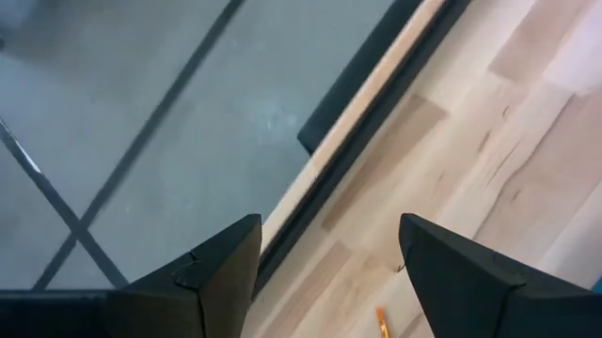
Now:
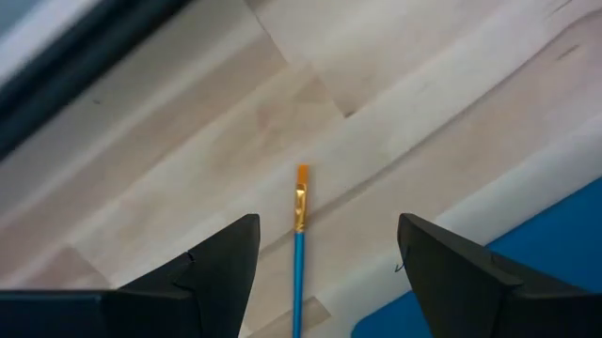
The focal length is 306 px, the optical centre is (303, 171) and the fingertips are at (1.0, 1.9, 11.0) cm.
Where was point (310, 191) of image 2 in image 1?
[389, 324]
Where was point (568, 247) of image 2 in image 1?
out of view
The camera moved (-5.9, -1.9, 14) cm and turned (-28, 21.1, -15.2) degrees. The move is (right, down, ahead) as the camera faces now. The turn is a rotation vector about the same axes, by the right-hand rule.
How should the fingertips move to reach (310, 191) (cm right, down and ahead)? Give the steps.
Same point in image 1: (389, 324)
Lens distortion: small
With the camera's turn undone = (389, 324) rotated by (28, -21.1, 15.2) degrees = (251, 163)
Disparity in x = 251 - 310 = -59 px
Pixels from centre = 251 - 303 = -52 px
Depth = (focal length * move right - pixels from centre * move ahead) / disparity = (306 * (-5.9) - (-52) * 14) / (-59) = (-1805.4 - (-728)) / (-59) = -1077.4 / (-59) = 18.3 cm
Right of the camera = (x - centre x) * depth / focal length = (310 - 303) * 18.3 / 306 = 0.4 cm
Down from the camera = (y - centre y) * depth / focal length = (191 - 171) * 18.3 / 306 = 1.2 cm
Offset = (right, down, depth) - fingertips = (0.4, 1.2, 18.3) - (1.0, 1.9, 11.0) = (-0.6, -0.7, 7.3) cm
If I closed now, would that point be between the fingertips? no
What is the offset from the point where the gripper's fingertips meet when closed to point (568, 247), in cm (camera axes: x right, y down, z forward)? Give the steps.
Same point in image 1: out of view, so can't triangulate
Estimated depth: about 20.2 cm
Right of the camera: about 17.7 cm
Down from the camera: about 5.1 cm
Offset = (right, down, depth) - fingertips = (17.7, 5.1, 20.2) - (1.0, 1.9, 11.0) = (16.7, 3.2, 9.2) cm
If I closed now, would that point be between the fingertips? no
